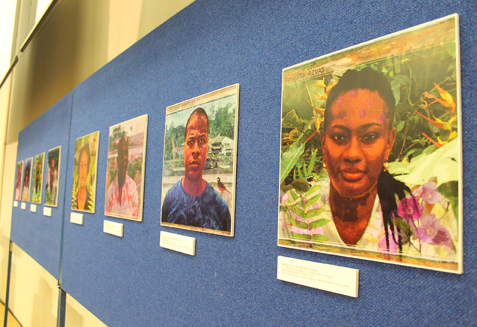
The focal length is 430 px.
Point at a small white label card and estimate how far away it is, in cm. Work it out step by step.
Pixel: (318, 276)
Opposite edges: (277, 266), (358, 284)
Span in the image = √((358 - 277)² + (284 - 266)²) = 83 px
True span ≈ 16.0 cm
Depth = focal length · true span / span in the image = 430 · 16.0 / 83 = 82.9 cm
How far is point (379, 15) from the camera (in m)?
0.803
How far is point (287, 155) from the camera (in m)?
0.923
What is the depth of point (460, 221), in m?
0.671
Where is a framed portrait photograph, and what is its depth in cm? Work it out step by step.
Pixel: (377, 150)
Opposite edges: (361, 257), (394, 33)
Span in the image = √((394 - 361)² + (257 - 33)²) = 226 px
True span ≈ 40.0 cm
Depth = focal length · true span / span in the image = 430 · 40.0 / 226 = 76.1 cm
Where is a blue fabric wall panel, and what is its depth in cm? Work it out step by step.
Pixel: (38, 224)
Opposite edges: (38, 262), (57, 102)
Span in the image = √((57 - 38)² + (262 - 102)²) = 161 px
True span ≈ 104.5 cm
Depth = focal length · true span / span in the image = 430 · 104.5 / 161 = 279.1 cm
